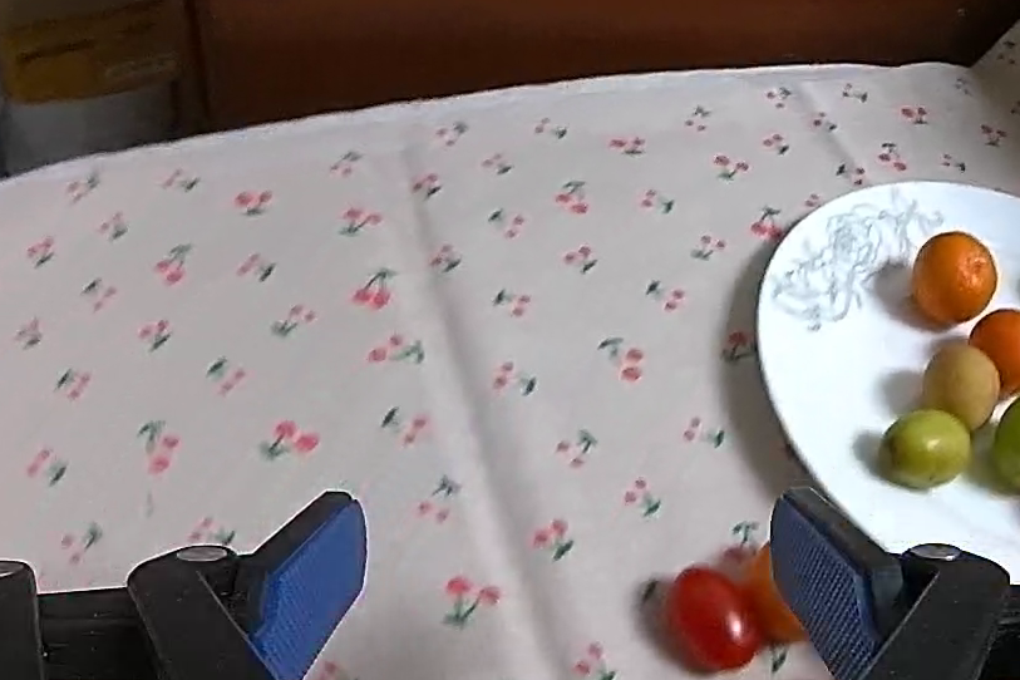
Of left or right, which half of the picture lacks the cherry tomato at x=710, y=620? Left
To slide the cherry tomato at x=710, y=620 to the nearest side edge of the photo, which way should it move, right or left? Right
